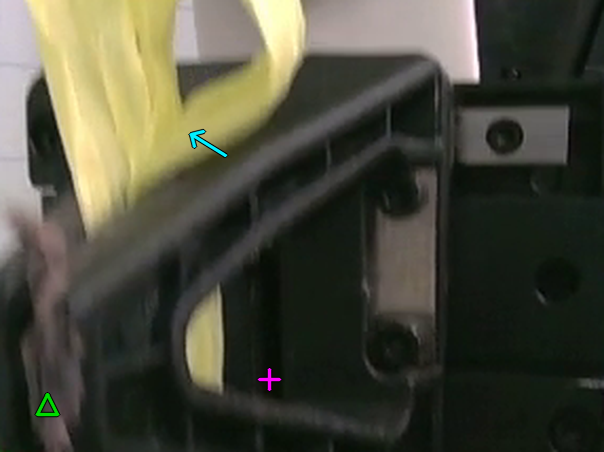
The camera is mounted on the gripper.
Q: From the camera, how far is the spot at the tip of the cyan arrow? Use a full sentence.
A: The distance from the camera to the spot at the tip of the cyan arrow is 0.090 meters.
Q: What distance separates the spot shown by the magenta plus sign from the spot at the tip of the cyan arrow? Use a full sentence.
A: distance from the spot shown by the magenta plus sign to the spot at the tip of the cyan arrow is roughly 0.039 meters
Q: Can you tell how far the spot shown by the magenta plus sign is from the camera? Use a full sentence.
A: From the viewpoint of this photo, the spot shown by the magenta plus sign is 0.113 meters away.
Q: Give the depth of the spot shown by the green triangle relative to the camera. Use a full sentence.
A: By my estimate, the spot shown by the green triangle is 0.063 meters from the camera.
